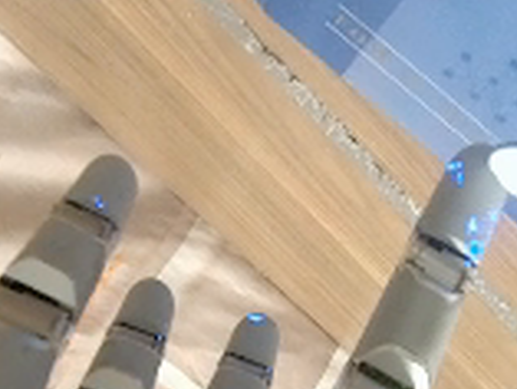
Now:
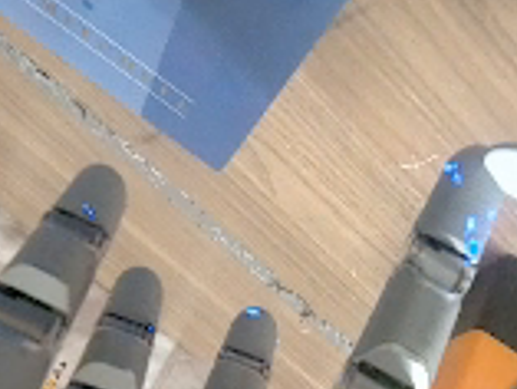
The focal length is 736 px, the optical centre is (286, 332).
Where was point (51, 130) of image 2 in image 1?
[324, 179]
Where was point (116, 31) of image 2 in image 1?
out of view
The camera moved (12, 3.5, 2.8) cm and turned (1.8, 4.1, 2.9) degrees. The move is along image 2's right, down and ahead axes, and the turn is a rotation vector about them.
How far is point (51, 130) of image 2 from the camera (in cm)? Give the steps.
In image 1: (324, 179)
Lens distortion: small, but non-square pixels can throw off triangulation
Depth: about 41.3 cm
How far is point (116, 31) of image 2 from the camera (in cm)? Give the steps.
In image 1: out of view, so can't triangulate
Depth: about 24.9 cm
